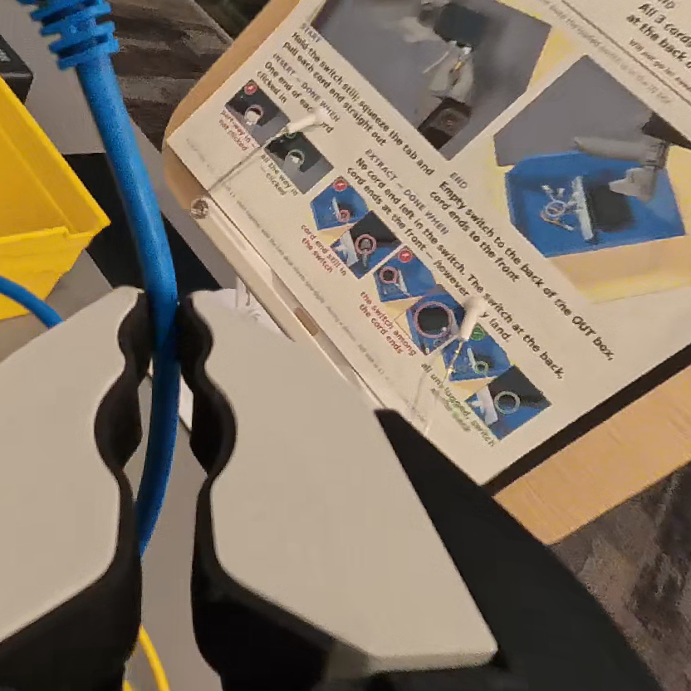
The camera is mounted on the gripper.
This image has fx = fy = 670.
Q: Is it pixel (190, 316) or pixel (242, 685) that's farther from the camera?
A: pixel (190, 316)
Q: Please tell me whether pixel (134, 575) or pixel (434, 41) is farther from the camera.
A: pixel (434, 41)
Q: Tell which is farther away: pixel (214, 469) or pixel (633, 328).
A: pixel (633, 328)
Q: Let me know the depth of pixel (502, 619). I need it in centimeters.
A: approximately 7.4 centimeters
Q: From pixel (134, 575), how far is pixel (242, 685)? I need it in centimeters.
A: approximately 1.7 centimeters
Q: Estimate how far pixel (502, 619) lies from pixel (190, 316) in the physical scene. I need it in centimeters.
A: approximately 6.9 centimeters
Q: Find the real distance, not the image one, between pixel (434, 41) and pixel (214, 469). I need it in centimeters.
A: approximately 35.5 centimeters
